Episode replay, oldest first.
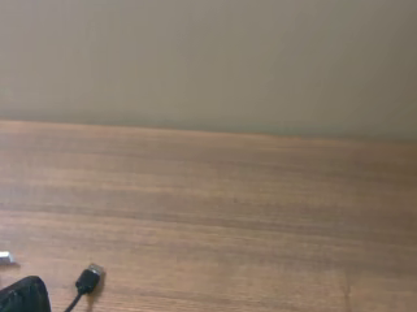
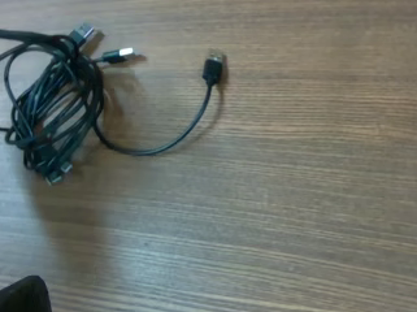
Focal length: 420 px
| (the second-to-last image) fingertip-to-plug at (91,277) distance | 11.6 inches. |
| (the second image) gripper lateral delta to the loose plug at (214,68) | 1.4 inches left. |
